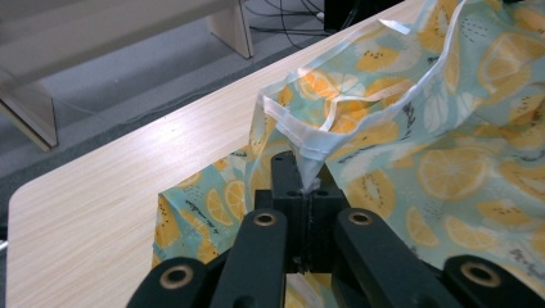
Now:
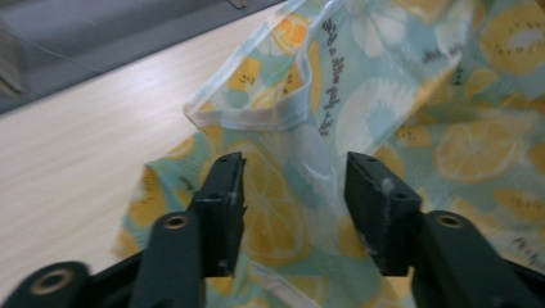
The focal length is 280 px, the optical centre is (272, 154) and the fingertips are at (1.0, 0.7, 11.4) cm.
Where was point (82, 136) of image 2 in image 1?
[121, 181]
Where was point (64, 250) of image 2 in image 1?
[110, 276]
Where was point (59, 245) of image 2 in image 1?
[106, 272]
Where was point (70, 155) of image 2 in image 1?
[111, 198]
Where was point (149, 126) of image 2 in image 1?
[176, 169]
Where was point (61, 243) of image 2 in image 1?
[106, 270]
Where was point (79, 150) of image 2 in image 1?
[119, 193]
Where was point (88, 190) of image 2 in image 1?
[127, 226]
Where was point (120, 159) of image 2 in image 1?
[152, 198]
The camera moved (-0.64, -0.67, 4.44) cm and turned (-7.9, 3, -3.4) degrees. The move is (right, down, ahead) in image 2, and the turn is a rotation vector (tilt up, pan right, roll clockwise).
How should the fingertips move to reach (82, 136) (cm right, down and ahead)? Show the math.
In image 1: (121, 181)
Lens distortion: small
Corrected for the turn = (121, 181) rotated by (7.9, -3, 3.4) degrees = (102, 133)
Disparity in x = 102 − 82 = 20 px
Pixels from centre = 102 − 272 = -170 px
Depth = (focal length × move right − pixels from centre × move ahead) / disparity = (280 × (-0.64) − (-170) × 4.44) / 20 = (-179.2 − (-754.8)) / 20 = 575.6 / 20 = 28.8 cm
Right of the camera ≈ -19.7 cm
Down from the camera ≈ -1.8 cm
Offset = (right, down, depth) − fingertips = (-19.7, -1.8, 28.8) − (1.0, 0.7, 11.4) = (-20.7, -2.5, 17.4) cm
Is that point where the fingertips would close? no
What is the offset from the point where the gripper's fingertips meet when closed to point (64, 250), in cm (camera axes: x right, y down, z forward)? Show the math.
In image 1: (110, 276)
Lens distortion: small
Corrected for the turn = (110, 276) rotated by (7.9, -3, 3.4) degrees = (92, 226)
Disparity in x = 92 − 64 = 28 px
Pixels from centre = 92 − 272 = -180 px
Depth = (focal length × move right − pixels from centre × move ahead) / disparity = (280 × (-0.64) − (-180) × 4.44) / 28 = (-179.2 − (-799.2)) / 28 = 620 / 28 = 22.1 cm
Right of the camera ≈ -16.6 cm
Down from the camera ≈ 7.7 cm
Offset = (right, down, depth) − fingertips = (-16.6, 7.7, 22.1) − (1.0, 0.7, 11.4) = (-17.6, 7.0, 10.7) cm
Is that point where the fingertips would close? no
